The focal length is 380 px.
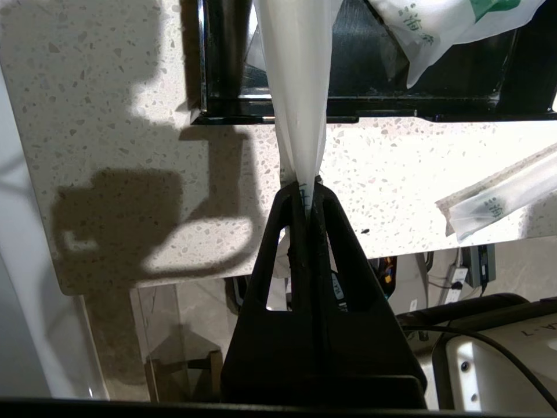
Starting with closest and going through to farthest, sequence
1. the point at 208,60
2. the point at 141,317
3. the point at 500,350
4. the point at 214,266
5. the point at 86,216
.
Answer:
the point at 208,60
the point at 86,216
the point at 214,266
the point at 500,350
the point at 141,317

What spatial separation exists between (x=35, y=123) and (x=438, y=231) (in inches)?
11.03

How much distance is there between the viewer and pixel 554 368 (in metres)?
0.316

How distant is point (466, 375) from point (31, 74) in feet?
1.457

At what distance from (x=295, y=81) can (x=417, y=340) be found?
0.369m

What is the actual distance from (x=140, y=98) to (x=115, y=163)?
0.042 metres

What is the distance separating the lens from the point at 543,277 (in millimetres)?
1471

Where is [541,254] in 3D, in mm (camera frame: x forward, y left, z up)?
(1463, -1015, -175)

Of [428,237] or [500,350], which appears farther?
[500,350]

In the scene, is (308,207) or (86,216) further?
(86,216)

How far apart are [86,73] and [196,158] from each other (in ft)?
0.246

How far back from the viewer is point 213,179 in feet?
0.795

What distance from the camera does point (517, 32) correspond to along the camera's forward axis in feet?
0.773

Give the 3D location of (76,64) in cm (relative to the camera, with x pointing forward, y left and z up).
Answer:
(20.3, 10.9, 7.8)

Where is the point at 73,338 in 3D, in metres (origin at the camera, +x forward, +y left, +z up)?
(0.499, 0.274, -0.173)

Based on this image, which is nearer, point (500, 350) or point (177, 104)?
point (177, 104)

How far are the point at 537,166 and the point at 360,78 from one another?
153mm

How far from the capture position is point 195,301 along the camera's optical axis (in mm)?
1245

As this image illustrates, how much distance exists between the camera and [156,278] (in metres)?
0.261

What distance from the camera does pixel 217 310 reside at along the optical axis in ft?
4.144

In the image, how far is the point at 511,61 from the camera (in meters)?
0.244

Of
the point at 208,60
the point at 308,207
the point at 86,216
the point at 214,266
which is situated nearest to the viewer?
the point at 308,207

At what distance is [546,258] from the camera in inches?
57.78
